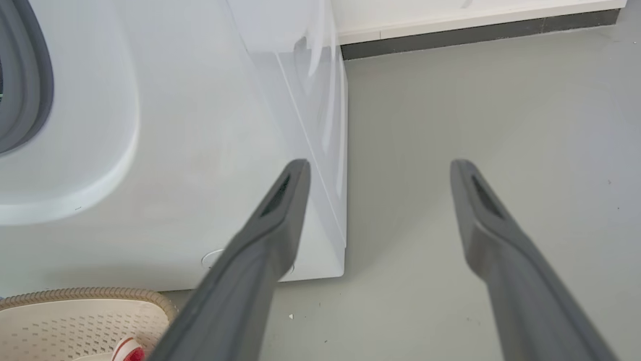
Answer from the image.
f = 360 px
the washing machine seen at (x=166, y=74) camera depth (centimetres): 25.6
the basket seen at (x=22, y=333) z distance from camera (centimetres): 49.7
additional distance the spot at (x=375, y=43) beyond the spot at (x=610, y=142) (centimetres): 31.1
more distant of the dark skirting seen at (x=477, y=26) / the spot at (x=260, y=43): dark skirting seen at (x=477, y=26)
